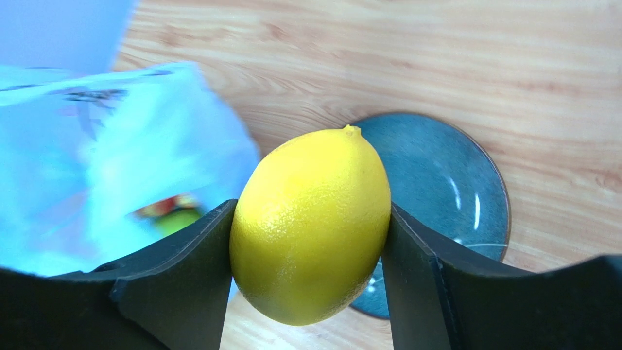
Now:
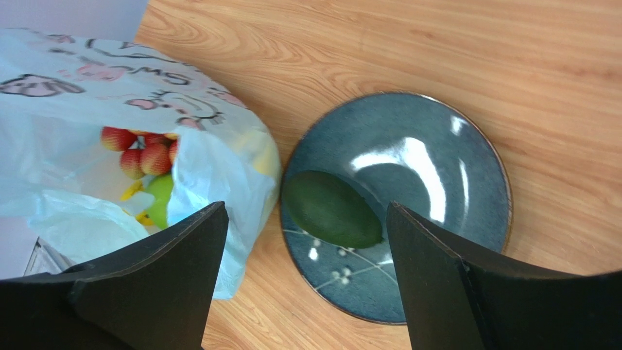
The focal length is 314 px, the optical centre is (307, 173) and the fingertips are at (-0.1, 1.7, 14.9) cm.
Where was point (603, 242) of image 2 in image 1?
[576, 215]
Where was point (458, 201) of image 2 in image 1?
[459, 198]
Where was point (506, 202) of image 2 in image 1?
[502, 192]
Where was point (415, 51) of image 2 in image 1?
[397, 78]
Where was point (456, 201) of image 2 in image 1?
[457, 197]
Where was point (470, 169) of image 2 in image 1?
[465, 169]
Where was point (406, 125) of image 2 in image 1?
[403, 140]
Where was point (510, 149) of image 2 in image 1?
[492, 150]
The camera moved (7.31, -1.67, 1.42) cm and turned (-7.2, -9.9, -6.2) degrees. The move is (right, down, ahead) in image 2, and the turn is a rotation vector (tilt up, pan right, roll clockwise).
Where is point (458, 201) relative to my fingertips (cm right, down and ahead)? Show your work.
Match in image 1: (459, 198)
Lens distortion: small
Without the rotation = (459, 198) rotated by (7.2, 9.9, 6.2) degrees = (530, 180)
Parallax in x = 530 - 458 = 72 px
Pixels from centre = 530 - 307 = 223 px
Depth = (focal length × move right - pixels from centre × move ahead) / parallax = (314 × 7.31 - 223 × 1.42) / 72 = (2295.34 - 316.66) / 72 = 1978.68 / 72 = 27.5 cm
Right of the camera ≈ 13.4 cm
Down from the camera ≈ 2.5 cm
Offset = (right, down, depth) - fingertips = (13.4, 2.5, 27.5) - (-0.1, 1.7, 14.9) = (13.5, 0.8, 12.6) cm
If I closed now, would that point be between the fingertips? no
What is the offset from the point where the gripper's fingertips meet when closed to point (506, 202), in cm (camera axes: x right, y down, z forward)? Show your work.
Match in image 1: (502, 192)
Lens distortion: small
Without the rotation = (502, 192) rotated by (7.2, 9.9, 6.2) degrees = (584, 179)
Parallax in x = 584 - 506 = 78 px
Pixels from centre = 584 - 307 = 277 px
Depth = (focal length × move right - pixels from centre × move ahead) / parallax = (314 × 7.31 - 277 × 1.42) / 78 = (2295.34 - 393.34) / 78 = 1902 / 78 = 24.4 cm
Right of the camera ≈ 15.6 cm
Down from the camera ≈ 2.2 cm
Offset = (right, down, depth) - fingertips = (15.6, 2.2, 24.4) - (-0.1, 1.7, 14.9) = (15.7, 0.5, 9.5) cm
If I closed now, would that point be between the fingertips? no
